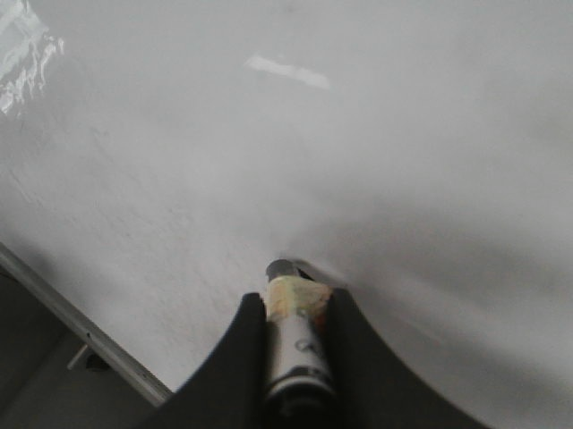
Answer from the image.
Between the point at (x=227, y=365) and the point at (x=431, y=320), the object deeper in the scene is the point at (x=431, y=320).
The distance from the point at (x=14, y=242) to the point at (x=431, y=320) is 13.1 inches.
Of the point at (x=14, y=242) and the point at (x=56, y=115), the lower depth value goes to the point at (x=56, y=115).
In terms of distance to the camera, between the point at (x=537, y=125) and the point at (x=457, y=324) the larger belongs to the point at (x=457, y=324).
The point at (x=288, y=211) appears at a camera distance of 7.7 inches.
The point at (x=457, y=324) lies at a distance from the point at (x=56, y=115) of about 10.2 inches.
